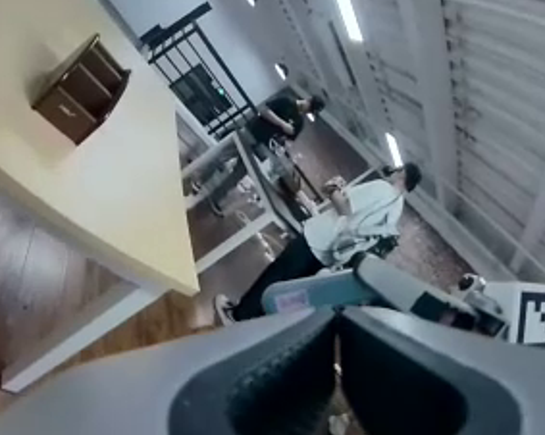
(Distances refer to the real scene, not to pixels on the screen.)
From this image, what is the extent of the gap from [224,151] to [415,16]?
2.089 m

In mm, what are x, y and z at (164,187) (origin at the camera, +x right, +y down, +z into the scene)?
(-254, -65, 689)

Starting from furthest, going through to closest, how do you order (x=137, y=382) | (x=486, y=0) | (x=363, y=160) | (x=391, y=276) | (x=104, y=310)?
(x=363, y=160), (x=486, y=0), (x=104, y=310), (x=391, y=276), (x=137, y=382)

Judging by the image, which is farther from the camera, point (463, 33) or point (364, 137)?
point (364, 137)

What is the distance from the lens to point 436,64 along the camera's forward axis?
2.246 m

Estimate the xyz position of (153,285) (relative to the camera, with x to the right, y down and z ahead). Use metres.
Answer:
(-0.214, 0.124, 0.529)

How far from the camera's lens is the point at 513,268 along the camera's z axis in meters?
3.268

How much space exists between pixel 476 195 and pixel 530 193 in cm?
110.6

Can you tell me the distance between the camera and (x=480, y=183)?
10.499ft

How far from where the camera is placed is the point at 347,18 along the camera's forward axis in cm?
244.9

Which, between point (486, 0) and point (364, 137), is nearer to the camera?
point (486, 0)

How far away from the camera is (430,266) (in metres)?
3.726

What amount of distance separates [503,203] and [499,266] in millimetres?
1062

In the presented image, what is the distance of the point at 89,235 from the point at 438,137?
352.5cm

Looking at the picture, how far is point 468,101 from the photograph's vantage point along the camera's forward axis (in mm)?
2416

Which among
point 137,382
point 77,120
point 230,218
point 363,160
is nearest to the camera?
point 137,382

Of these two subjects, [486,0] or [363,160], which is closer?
[486,0]

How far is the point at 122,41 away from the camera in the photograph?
0.956 m

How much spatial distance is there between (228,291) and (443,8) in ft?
9.895

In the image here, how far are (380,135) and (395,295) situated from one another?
14.492 ft

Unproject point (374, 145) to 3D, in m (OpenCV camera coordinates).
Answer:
(1.602, -1.134, 4.304)

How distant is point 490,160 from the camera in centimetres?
272.6

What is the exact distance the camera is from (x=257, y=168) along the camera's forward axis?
210.4cm
